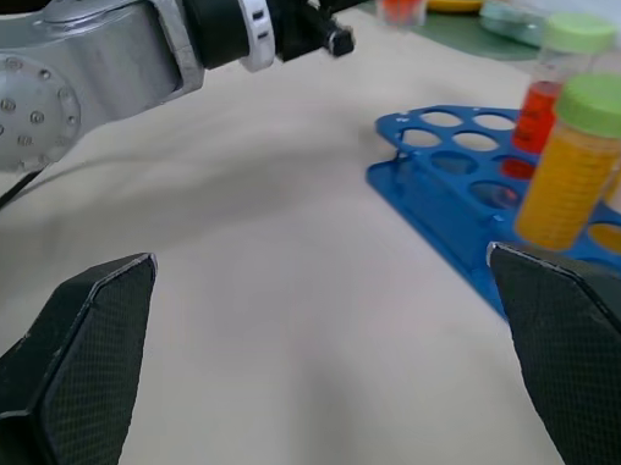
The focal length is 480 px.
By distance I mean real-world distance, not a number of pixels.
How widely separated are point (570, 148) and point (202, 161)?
235mm

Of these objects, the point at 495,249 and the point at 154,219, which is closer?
the point at 495,249

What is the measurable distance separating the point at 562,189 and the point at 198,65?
0.175 meters

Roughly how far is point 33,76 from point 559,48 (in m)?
0.263

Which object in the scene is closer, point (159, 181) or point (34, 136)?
point (34, 136)

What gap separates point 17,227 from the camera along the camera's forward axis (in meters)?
0.283

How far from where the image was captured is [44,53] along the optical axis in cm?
19.0

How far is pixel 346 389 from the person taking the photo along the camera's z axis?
0.215 meters

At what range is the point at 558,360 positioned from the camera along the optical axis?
3.11 inches

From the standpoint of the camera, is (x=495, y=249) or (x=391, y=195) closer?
(x=495, y=249)

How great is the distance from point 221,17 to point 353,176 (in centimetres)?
16.5

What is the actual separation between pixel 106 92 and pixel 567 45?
0.238m

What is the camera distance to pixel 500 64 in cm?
57.1

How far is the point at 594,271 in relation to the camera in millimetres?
78

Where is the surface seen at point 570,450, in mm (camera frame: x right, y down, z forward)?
(40, 33, 77)

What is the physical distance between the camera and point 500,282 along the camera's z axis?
9.8 centimetres

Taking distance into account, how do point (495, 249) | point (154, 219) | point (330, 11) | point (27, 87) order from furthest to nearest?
point (154, 219), point (330, 11), point (27, 87), point (495, 249)

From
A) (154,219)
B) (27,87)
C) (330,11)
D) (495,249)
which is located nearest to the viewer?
(495,249)

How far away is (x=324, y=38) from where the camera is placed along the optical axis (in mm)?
237

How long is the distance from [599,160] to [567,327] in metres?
0.161

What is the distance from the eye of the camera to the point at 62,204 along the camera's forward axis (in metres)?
0.305

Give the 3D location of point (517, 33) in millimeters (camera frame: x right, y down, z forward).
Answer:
(251, -243, 615)

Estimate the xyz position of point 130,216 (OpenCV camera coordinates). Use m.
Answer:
(-0.113, -0.010, 0.300)
